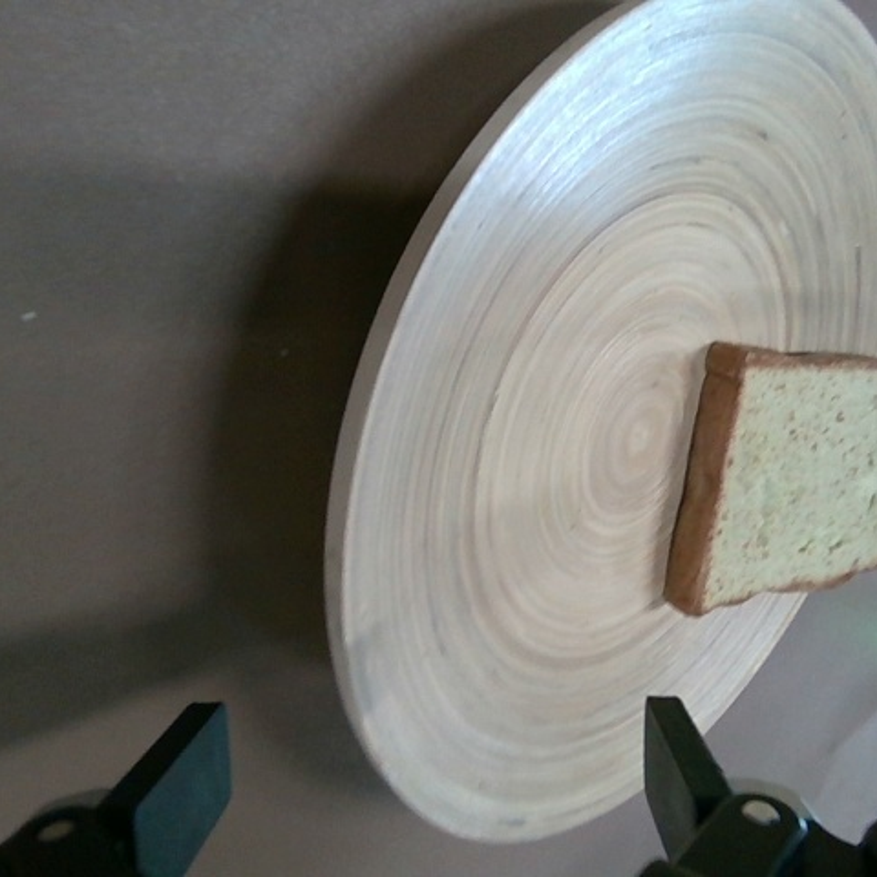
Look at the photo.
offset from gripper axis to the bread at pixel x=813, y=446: right 15 cm, up 5 cm
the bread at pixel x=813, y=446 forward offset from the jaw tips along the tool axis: 14 cm
